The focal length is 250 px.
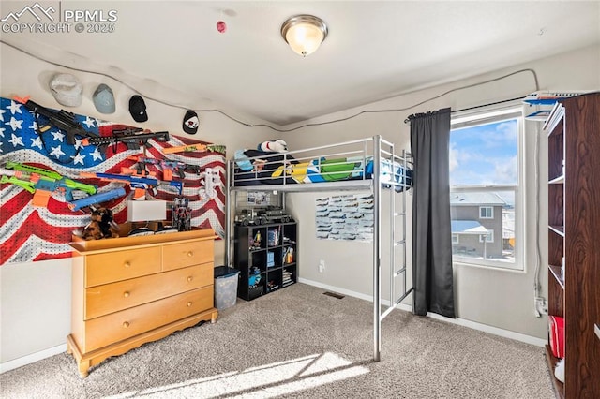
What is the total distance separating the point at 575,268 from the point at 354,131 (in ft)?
8.15

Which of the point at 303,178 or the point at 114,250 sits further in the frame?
the point at 303,178

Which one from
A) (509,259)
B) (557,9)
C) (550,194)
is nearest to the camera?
(557,9)

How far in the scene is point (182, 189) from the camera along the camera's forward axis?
282 cm

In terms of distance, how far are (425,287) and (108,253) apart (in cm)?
289

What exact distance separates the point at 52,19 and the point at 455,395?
370cm

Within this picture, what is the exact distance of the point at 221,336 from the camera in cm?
227

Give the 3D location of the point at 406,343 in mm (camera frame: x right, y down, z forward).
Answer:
(915, 1238, 2166)

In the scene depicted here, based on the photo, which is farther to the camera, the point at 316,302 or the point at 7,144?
the point at 316,302

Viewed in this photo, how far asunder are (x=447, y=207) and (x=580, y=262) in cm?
122

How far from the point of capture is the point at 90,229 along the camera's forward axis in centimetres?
207

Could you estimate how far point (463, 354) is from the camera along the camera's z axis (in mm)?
2014

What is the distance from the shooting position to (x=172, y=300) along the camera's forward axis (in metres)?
2.26

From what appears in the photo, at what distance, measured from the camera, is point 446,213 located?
8.20ft

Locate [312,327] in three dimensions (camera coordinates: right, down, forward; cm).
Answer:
(12, 124, 245)

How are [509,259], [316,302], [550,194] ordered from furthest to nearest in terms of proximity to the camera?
[316,302]
[509,259]
[550,194]

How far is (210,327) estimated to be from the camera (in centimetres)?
243

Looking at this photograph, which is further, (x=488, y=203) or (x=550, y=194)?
(x=488, y=203)

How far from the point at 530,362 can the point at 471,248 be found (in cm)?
99

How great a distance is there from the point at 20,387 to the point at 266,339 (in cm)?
165

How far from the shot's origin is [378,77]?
251 centimetres

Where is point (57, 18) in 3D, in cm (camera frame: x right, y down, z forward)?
(-170, -127, 177)

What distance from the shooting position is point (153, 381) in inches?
67.3
